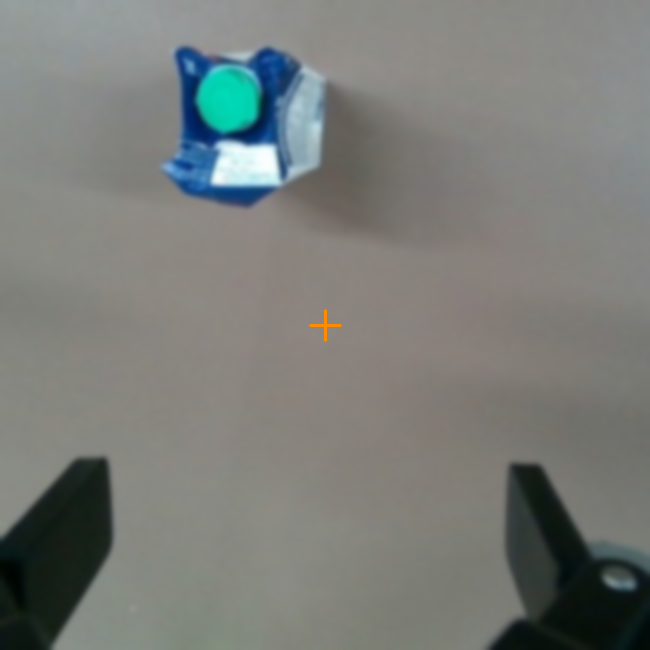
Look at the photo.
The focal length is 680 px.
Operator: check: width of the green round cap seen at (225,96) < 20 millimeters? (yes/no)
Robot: no
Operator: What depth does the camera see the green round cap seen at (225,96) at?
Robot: around 337 millimeters
